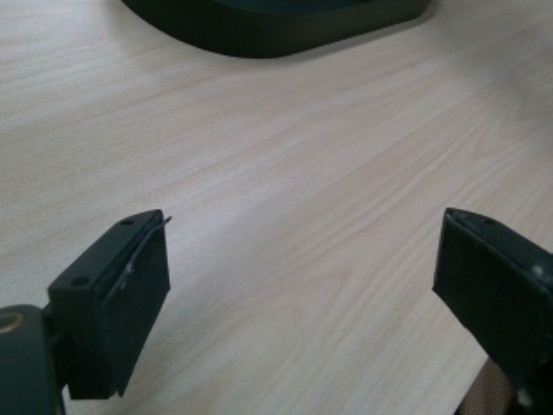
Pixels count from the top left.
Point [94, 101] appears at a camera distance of 0.16 m.
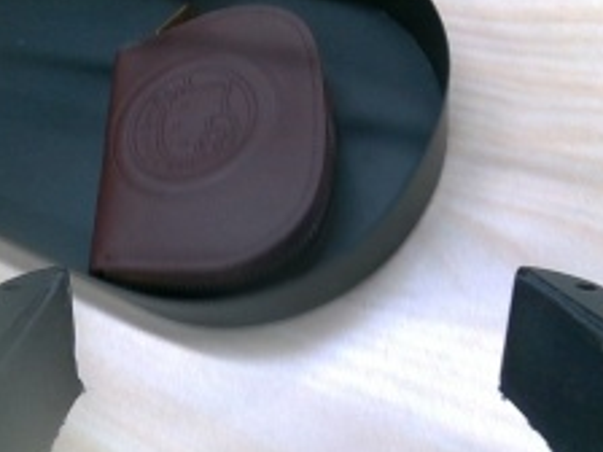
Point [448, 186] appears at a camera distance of 0.20 m.
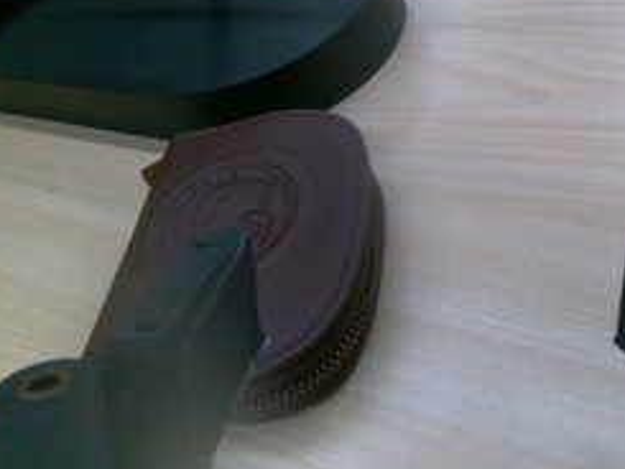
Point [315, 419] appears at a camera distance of 0.16 m.
